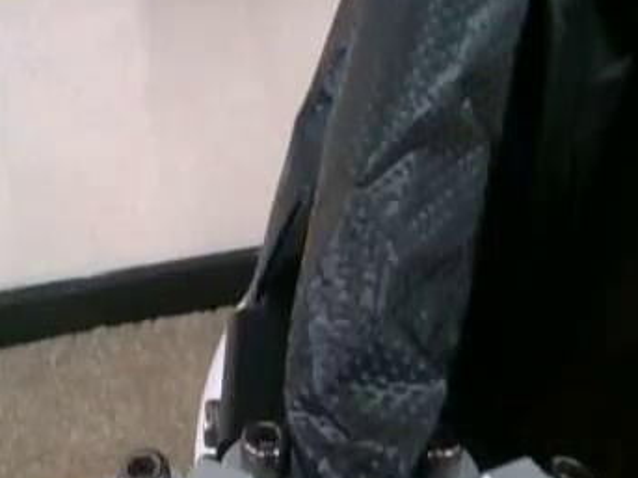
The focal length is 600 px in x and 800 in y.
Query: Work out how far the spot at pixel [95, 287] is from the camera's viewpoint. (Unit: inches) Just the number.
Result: 20.6
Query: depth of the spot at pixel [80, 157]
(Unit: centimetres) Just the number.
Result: 45.7
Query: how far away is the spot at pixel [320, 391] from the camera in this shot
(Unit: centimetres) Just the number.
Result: 8.9
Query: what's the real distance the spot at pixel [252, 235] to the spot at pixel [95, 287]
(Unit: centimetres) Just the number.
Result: 14.7
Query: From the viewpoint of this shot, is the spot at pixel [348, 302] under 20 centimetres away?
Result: Yes
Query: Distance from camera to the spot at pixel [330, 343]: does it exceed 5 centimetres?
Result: Yes
